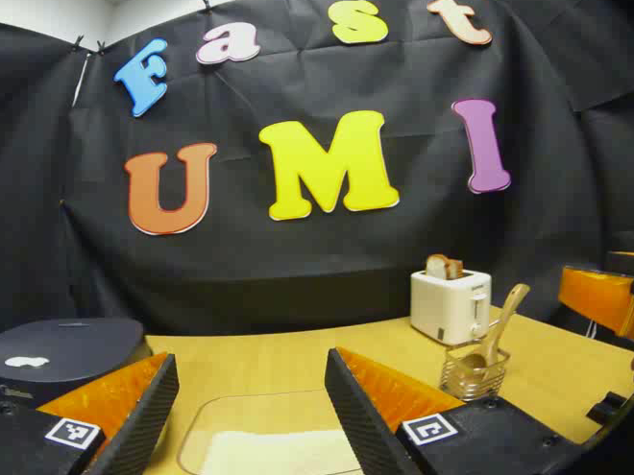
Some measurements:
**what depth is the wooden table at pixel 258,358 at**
60 cm.

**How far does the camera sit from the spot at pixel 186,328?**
77 cm.

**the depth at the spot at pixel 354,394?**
10 cm.

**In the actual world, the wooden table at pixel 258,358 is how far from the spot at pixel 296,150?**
56 cm.

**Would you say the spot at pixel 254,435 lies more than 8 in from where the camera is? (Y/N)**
Y.

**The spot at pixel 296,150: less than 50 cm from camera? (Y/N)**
N.

